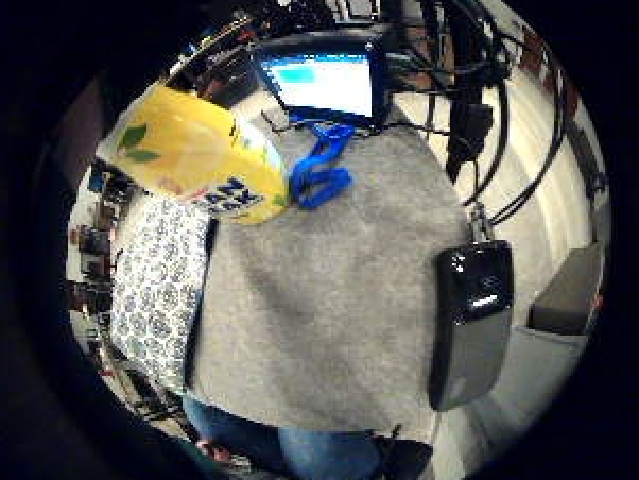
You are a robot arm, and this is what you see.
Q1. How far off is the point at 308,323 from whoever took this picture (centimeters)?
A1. Maybe 13.4 cm.

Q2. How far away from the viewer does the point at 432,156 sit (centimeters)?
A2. Maybe 12.2 cm.

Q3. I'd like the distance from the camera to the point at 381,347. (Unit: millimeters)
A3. 114 mm from the camera.

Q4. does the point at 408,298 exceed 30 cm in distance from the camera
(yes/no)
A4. no

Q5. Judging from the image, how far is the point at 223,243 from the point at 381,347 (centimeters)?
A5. Close to 19.3 cm.

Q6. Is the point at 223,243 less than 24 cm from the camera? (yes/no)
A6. yes

